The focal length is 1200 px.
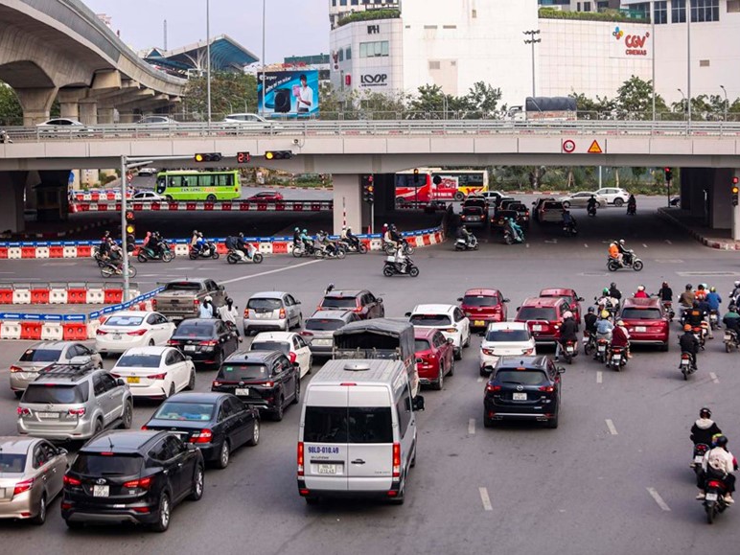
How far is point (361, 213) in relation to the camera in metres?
68.7

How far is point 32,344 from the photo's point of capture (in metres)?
36.1

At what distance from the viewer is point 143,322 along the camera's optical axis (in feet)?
107

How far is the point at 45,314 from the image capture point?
3686cm

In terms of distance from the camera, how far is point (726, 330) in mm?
33047

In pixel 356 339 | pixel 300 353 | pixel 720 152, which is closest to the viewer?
pixel 356 339

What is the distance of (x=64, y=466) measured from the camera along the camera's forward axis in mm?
19477

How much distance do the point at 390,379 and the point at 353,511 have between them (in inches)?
85.1

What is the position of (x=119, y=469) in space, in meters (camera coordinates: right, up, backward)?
(-3.65, -2.79, -17.49)

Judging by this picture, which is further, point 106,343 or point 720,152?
point 720,152

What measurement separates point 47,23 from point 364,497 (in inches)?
2252

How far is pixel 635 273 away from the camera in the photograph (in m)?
51.3

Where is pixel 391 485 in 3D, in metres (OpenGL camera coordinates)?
(0.32, -3.12, -18.06)

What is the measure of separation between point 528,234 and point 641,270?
18.5 m

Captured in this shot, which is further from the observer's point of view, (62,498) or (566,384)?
(566,384)

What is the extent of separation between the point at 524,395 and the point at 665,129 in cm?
4367

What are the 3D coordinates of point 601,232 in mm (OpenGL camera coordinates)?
(13682, 2663, -71147)

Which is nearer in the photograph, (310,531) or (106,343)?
(310,531)

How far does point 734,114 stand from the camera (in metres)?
63.0

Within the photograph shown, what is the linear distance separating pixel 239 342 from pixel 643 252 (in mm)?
31912

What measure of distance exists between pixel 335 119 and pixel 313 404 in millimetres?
55249

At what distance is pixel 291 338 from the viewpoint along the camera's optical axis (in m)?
29.3

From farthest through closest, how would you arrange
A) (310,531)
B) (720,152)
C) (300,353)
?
1. (720,152)
2. (300,353)
3. (310,531)
